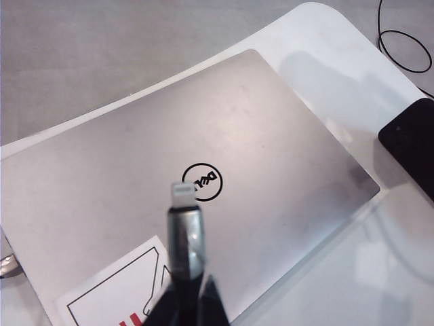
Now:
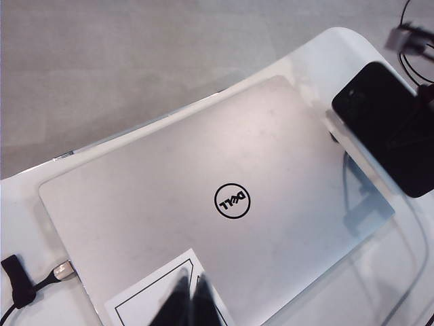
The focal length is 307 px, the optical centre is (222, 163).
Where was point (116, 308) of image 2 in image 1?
[69, 306]
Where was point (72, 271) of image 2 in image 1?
[17, 265]
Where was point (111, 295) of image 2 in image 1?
[63, 292]
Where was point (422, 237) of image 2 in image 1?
[410, 213]
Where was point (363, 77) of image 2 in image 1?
moved
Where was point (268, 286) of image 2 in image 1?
[245, 272]
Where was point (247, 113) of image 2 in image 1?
[217, 89]
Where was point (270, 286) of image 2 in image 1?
[246, 273]
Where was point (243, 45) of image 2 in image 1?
[222, 39]
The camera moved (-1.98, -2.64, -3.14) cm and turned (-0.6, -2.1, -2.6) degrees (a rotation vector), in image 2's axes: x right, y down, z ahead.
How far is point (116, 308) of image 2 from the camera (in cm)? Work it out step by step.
Same point in image 1: (69, 306)
Lens distortion: small
Without the rotation = (69, 306) rotated by (0.6, 2.1, 2.6) degrees = (77, 293)
Shift in x = 77 - 116 = -39 px
Pixels from centre = 77 - 222 = -145 px
Depth = (focal length × move right - pixels from centre × move ahead) / shift = (307 × (-1.98) - (-145) × (-3.14)) / (-39) = (-607.86 - 455.3) / (-39) = -1063.16 / (-39) = 27.3 cm
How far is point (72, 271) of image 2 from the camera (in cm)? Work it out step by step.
Same point in image 1: (17, 265)
Lens distortion: small
Without the rotation = (17, 265) rotated by (0.6, 2.1, 2.6) degrees = (29, 250)
Shift in x = 29 - 72 = -43 px
Pixels from centre = 29 - 222 = -193 px
Depth = (focal length × move right - pixels from centre × move ahead) / shift = (307 × (-1.98) - (-193) × (-3.14)) / (-43) = (-607.86 - 606.02) / (-43) = -1213.88 / (-43) = 28.2 cm
